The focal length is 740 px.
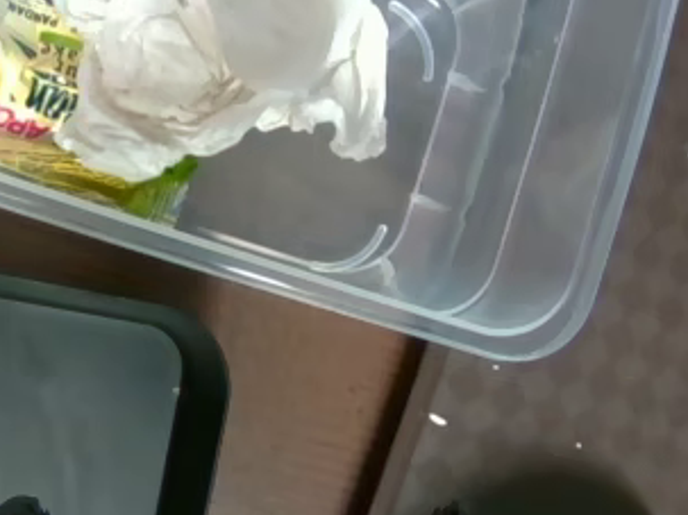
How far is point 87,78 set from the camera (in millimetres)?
188

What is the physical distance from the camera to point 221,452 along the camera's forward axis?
254 millimetres

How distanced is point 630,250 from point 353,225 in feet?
0.37

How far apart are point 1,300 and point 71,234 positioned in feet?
0.10

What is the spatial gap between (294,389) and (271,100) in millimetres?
110

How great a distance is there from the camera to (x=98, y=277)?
242 millimetres

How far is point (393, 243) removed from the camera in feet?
0.88

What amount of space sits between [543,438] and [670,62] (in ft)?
0.50

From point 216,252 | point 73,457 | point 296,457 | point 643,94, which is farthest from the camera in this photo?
point 296,457

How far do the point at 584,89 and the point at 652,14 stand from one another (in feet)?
0.07

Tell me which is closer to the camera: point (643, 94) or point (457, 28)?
point (643, 94)

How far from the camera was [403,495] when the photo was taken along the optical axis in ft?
0.89

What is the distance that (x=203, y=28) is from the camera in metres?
0.19

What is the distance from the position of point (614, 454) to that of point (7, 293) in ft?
0.76

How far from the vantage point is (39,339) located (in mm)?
234

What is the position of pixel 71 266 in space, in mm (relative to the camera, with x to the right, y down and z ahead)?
(-92, 3, 239)

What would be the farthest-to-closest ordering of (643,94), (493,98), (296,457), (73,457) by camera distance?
(493,98)
(296,457)
(73,457)
(643,94)

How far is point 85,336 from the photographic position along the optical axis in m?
0.24

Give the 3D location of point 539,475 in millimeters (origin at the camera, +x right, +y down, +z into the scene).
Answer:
(72, 82, 288)

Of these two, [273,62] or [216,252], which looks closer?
[216,252]

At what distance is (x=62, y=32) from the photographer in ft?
0.71

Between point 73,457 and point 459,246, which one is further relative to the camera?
point 459,246

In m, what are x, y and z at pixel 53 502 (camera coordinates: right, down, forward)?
(-0.097, 0.082, 0.234)
